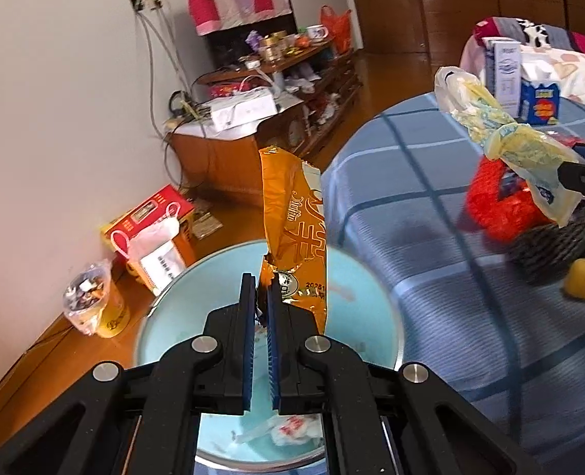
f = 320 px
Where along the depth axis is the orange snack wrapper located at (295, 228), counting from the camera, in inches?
5.6 inches
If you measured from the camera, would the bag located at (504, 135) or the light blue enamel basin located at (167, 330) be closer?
the bag
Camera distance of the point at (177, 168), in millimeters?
1442 millimeters
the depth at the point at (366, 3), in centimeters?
313.3 centimeters
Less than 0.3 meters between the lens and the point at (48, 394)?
no
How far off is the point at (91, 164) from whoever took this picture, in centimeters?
105.6 centimeters
